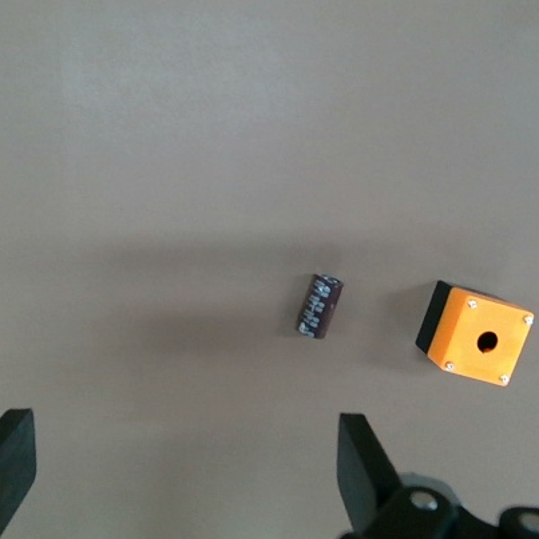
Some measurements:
Q: how far are the fingertips from the orange box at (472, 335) (cm)?
41.4 cm
